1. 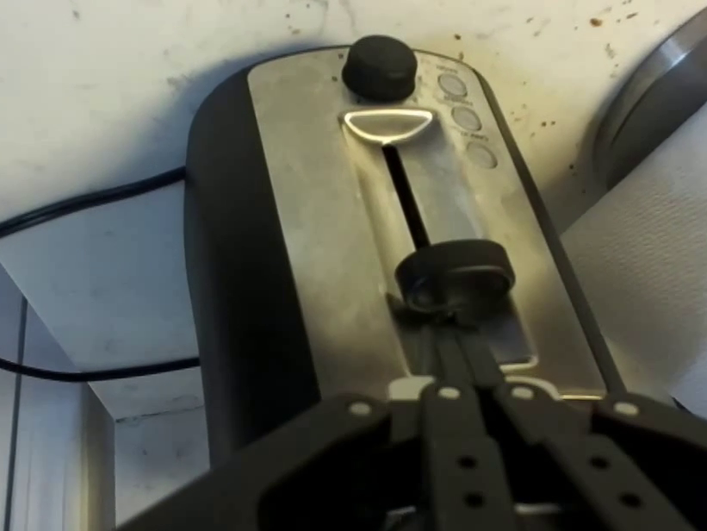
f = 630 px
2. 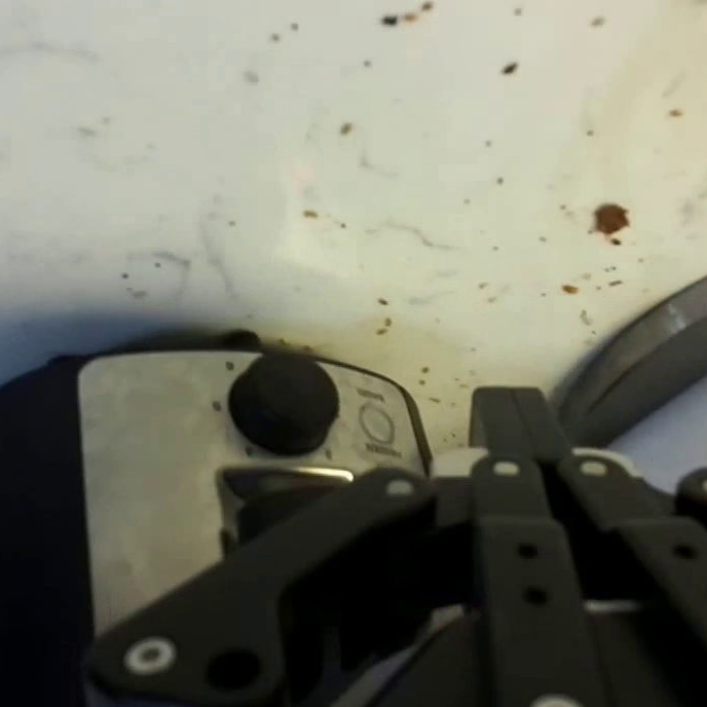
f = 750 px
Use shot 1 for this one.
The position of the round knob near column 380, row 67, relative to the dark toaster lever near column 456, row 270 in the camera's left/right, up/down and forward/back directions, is 1.9cm to the left, 7.9cm up and 5.2cm forward.
